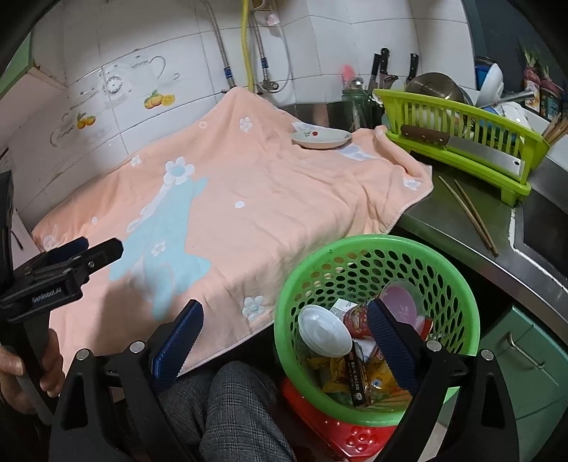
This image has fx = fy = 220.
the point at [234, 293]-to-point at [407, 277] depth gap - 0.052 m.
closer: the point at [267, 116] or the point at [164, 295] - The point at [164, 295].
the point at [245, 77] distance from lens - 0.585 m.
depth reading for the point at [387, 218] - 0.327 m.
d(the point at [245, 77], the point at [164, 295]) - 0.715 m.
